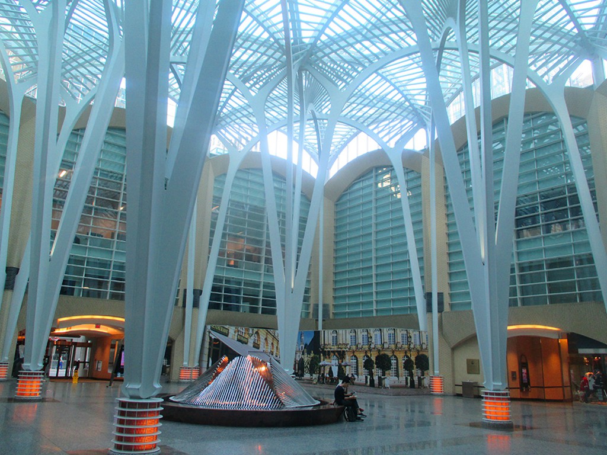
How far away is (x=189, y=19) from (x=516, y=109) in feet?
71.0

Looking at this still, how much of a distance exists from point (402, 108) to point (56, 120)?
28.6 meters

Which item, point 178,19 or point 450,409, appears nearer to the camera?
point 450,409

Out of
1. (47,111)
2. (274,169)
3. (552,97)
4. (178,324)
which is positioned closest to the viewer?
(47,111)

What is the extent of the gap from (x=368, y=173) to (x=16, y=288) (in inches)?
1251

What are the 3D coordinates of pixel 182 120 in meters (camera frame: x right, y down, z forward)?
(-2.20, -1.95, 8.59)

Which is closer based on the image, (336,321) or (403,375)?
(403,375)

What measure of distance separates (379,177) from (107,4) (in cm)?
3098

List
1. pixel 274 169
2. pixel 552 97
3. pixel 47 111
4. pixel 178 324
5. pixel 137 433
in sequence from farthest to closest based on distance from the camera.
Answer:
pixel 274 169, pixel 178 324, pixel 552 97, pixel 47 111, pixel 137 433

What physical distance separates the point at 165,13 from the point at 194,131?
6.76 feet

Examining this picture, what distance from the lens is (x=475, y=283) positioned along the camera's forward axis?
13711 millimetres

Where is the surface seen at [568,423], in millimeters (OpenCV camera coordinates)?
(8323, 6166, 14812)

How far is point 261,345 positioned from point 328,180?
18.1m

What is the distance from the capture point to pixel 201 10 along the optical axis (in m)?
9.96

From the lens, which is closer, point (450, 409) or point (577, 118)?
point (450, 409)

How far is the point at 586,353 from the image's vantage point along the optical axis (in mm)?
25719

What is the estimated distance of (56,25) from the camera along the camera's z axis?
15422 millimetres

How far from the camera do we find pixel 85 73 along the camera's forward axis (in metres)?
35.5

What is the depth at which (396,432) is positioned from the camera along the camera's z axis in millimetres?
11680

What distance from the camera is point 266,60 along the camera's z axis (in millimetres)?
32656

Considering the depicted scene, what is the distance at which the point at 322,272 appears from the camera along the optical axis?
45.8 meters

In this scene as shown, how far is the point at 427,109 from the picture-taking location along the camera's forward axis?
124 ft

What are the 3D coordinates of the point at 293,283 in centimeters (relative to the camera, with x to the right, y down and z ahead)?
(-47, 270, 2273)
